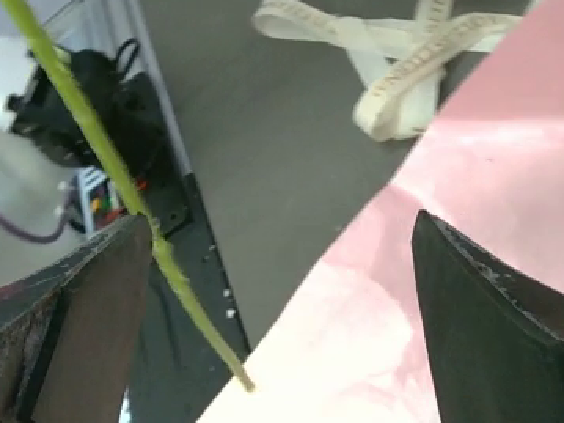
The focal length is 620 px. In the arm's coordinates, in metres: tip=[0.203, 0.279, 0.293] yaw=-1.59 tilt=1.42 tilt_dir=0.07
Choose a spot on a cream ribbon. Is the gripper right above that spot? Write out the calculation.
Cream ribbon: pixel (399, 57)
Where the gripper would land: (509, 388)
Gap right in the picture ≈ -0.043 m
Gap up in the picture ≈ 0.254 m
Picture right, in the arm's axes = (cos(yaw), sin(yaw)) = (cos(-1.59), sin(-1.59)) = (-0.019, -1.000)
Picture up, in the arm's axes = (-sin(yaw), cos(yaw)) = (1.000, -0.019)
Move = gap right × picture right + gap up × picture up = -0.043 × (-0.019, -1.000) + 0.254 × (1.000, -0.019) = (0.255, 0.038) m
Goal = tip + move = (0.203, 0.279) + (0.255, 0.038) = (0.458, 0.317) m
Length of the move = √(0.255² + 0.038²) = 0.258 m
Lined up (within 0.02 m)? 0.258 ≥ 0.02, so no
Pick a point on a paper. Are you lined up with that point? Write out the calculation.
Paper: pixel (550, 159)
Where the gripper would land: (509, 388)
Gap right in the picture ≈ 0.051 m
Gap up in the picture ≈ 0.133 m
Picture right, in the arm's axes = (cos(yaw), sin(yaw)) = (cos(-1.59), sin(-1.59)) = (-0.019, -1.000)
Picture up, in the arm's axes = (-sin(yaw), cos(yaw)) = (1.000, -0.019)
Move = gap right × picture right + gap up × picture up = 0.051 × (-0.019, -1.000) + 0.133 × (1.000, -0.019) = (0.132, -0.054) m
Goal = tip + move = (0.203, 0.279) + (0.132, -0.054) = (0.335, 0.225) m
Length of the move = √(0.132² + (-0.054)²) = 0.143 m
Lined up (within 0.02 m)? 0.143 ≥ 0.02, so no
